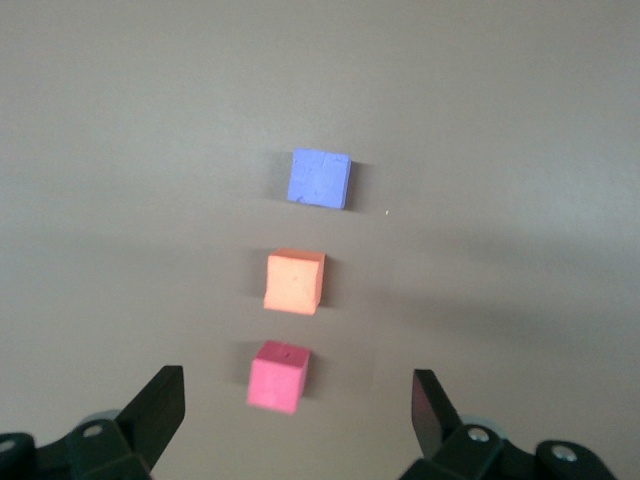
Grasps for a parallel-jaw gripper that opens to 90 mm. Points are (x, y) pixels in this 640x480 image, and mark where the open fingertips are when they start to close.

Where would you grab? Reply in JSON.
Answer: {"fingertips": [[249, 368], [311, 381]]}

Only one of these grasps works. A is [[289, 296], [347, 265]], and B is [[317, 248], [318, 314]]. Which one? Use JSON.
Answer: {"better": "B", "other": "finger_hits_object"}

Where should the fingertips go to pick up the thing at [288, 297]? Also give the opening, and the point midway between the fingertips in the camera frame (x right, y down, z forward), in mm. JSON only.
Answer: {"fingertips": [[264, 274], [328, 283]], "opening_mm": 79, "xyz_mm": [-32, 42, 470]}

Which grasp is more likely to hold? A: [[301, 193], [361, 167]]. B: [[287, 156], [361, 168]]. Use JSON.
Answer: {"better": "B", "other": "finger_hits_object"}

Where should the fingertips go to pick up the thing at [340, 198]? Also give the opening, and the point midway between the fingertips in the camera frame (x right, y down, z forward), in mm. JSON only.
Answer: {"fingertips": [[287, 174], [356, 184]], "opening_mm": 83, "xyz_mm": [-2, -76, 453]}

